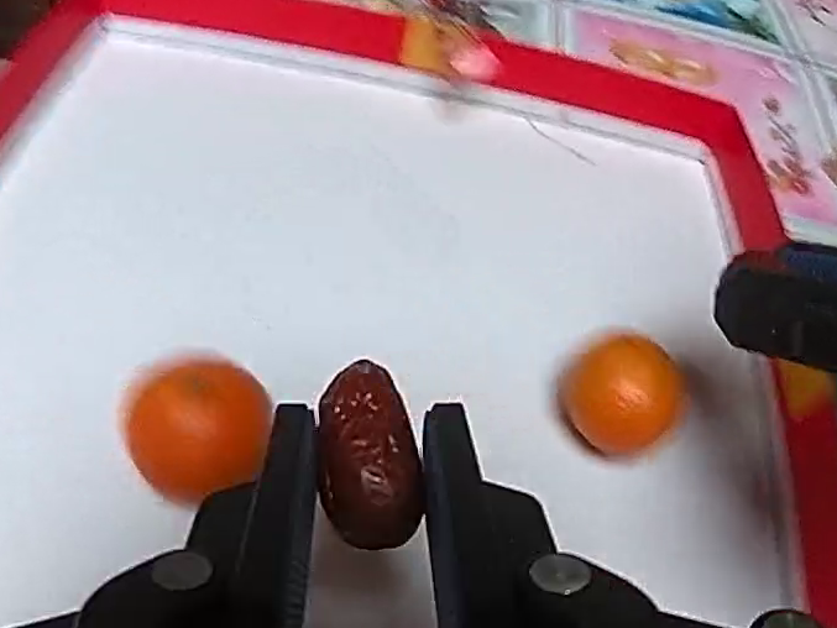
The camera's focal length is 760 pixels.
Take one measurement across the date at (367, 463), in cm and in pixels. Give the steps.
Actual size: about 3.1 cm
Edge pixels: (356, 361), (378, 550)
Size in the image = sqrt((378 - 356)^2 + (550 - 361)^2) = 190 px
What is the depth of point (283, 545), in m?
0.083
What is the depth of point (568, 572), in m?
0.074
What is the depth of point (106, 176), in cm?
23.5
